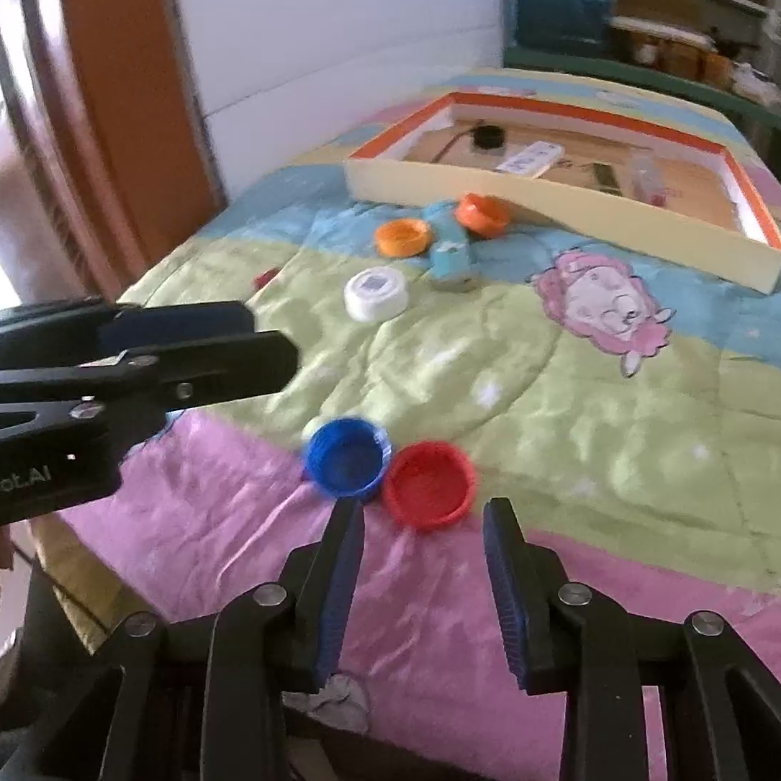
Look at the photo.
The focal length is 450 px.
**Question:** Do you know how wide the blue cap at 345,456 is in cm?
**Answer:** Around 3.0 cm

**Question:** From where this photo was taken, how far away is the red cap at 430,485 in cm?
**Answer:** Around 15.1 cm

